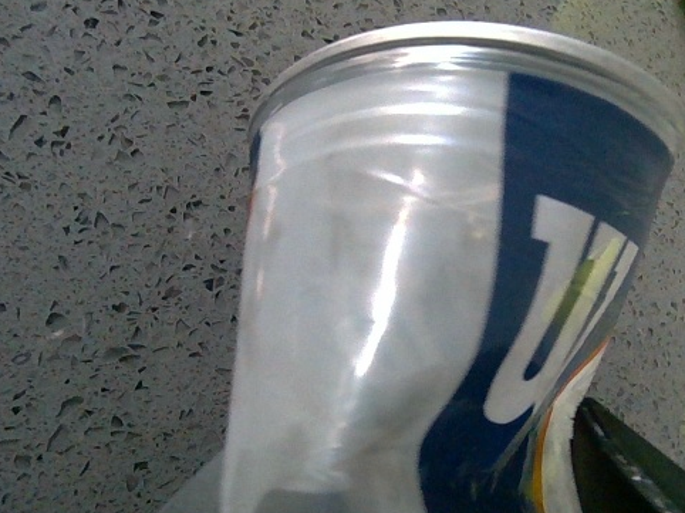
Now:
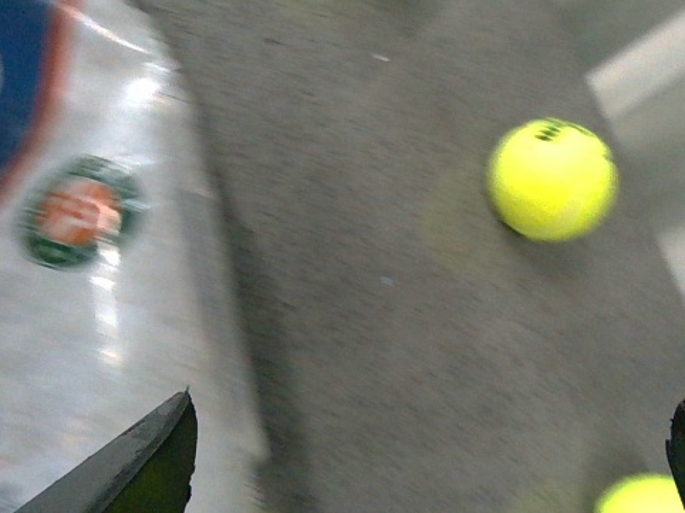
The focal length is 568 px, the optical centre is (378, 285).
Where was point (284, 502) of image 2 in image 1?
out of view
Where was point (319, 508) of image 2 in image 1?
out of view
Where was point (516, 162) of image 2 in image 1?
out of view
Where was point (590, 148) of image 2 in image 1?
out of view
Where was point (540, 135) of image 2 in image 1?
out of view
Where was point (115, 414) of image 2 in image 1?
out of view
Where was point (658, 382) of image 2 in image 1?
out of view
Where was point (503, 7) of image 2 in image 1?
out of view
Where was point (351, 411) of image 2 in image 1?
out of view
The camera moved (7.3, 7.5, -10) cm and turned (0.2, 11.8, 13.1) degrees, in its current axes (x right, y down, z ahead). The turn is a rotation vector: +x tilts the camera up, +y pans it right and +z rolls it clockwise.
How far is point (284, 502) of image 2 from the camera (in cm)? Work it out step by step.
Same point in image 1: out of view, so can't triangulate
Depth by eye ≈ 22.2 cm
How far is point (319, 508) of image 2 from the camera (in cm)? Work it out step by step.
Same point in image 1: out of view, so can't triangulate
Depth by eye ≈ 23.1 cm
